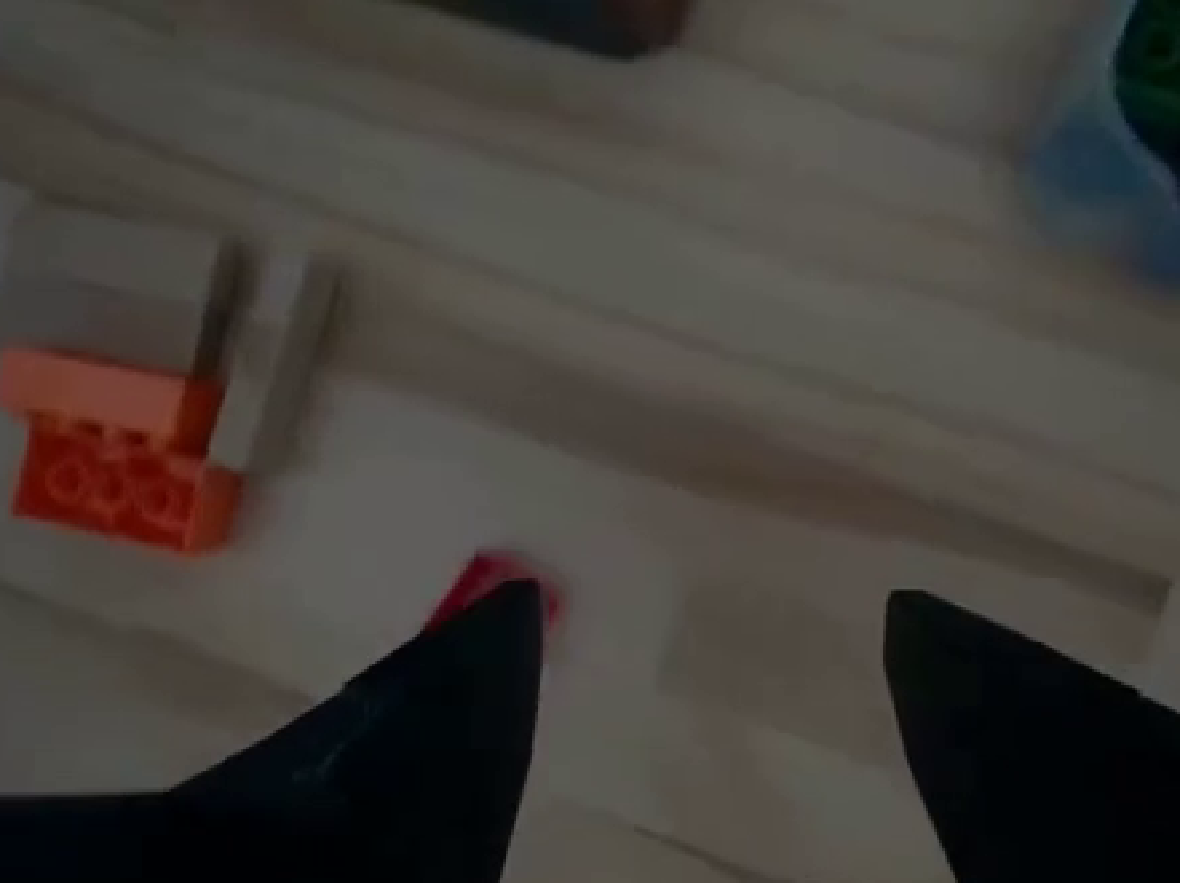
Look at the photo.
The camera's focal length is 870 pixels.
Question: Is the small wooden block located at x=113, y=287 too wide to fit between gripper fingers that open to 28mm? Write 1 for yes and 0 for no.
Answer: 1

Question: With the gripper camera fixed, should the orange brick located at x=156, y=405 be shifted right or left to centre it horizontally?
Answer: right

